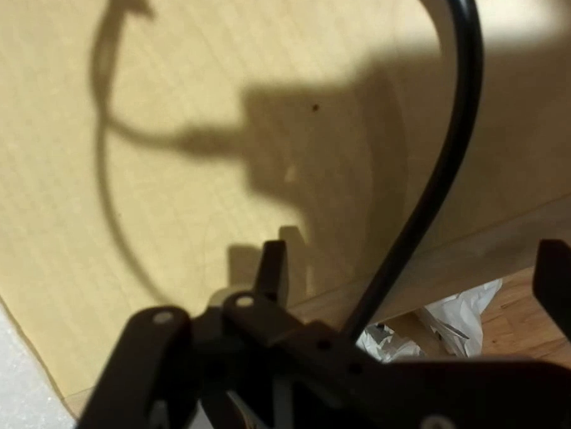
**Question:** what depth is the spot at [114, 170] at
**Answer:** 211 millimetres

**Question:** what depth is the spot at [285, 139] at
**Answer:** 183 millimetres

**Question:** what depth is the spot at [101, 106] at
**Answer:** 206 millimetres

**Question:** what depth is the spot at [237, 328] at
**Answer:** 109 millimetres

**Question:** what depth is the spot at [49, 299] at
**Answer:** 238 millimetres

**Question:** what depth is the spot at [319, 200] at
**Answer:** 183 millimetres

